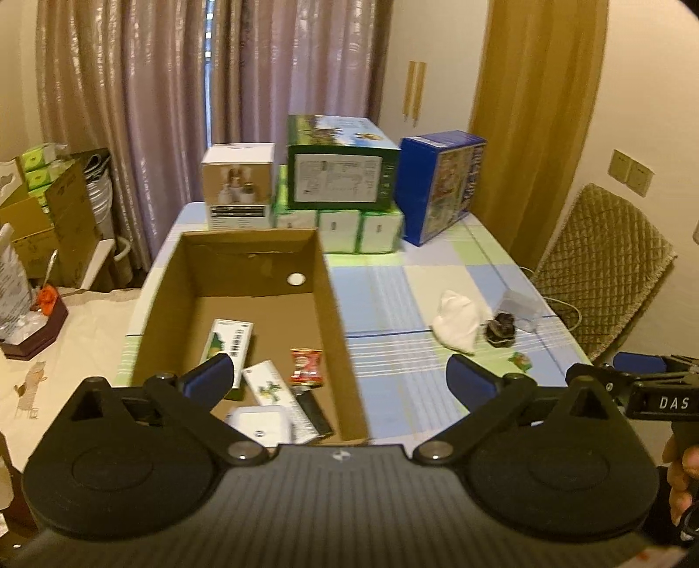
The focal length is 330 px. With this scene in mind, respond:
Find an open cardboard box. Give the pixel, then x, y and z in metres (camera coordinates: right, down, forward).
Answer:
(331, 306), at (-0.012, 0.034, 0.387)

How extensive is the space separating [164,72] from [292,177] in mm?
1237

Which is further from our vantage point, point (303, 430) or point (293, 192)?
point (293, 192)

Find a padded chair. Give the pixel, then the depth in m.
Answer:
[602, 261], 0.784 m

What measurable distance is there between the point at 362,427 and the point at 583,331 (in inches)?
38.42

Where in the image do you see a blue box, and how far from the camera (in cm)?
(441, 184), 65.7 cm

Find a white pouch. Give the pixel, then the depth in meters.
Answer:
(457, 326), 0.492 meters

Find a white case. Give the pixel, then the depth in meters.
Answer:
(261,423), 0.313 meters

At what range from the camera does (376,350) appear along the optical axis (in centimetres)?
48.8

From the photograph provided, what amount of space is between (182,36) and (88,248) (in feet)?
3.357

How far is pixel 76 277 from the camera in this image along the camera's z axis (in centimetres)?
92.0

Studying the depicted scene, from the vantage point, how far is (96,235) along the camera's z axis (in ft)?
3.788

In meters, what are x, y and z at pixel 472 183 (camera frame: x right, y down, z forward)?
(0.350, -0.249, 0.798)

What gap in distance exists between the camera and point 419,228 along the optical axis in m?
0.699

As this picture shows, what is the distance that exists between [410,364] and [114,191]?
64.97 inches

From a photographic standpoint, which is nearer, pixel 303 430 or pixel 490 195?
pixel 303 430

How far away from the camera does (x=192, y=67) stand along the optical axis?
1.160 meters

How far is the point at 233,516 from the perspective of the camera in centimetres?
4.1

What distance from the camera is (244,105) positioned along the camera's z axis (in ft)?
4.433

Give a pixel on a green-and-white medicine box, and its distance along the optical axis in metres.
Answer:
(227, 344), 0.421 metres

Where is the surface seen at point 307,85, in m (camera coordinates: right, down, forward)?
(-0.156, -0.884, 1.320)

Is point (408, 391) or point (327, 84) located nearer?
point (408, 391)

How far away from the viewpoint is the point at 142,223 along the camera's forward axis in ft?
5.096
